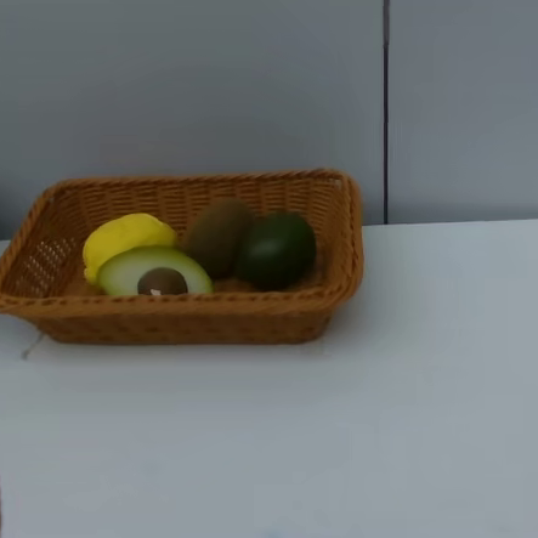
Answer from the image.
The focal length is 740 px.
Question: Is the orange-tan basket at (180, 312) beyond where the jaws end up after a 0.6m advance along their pointing direction? Answer in JSON.
Answer: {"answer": false}

Question: Which way must you shift to be aligned with the orange-tan basket: left or right? Answer in JSON.
Answer: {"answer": "left"}

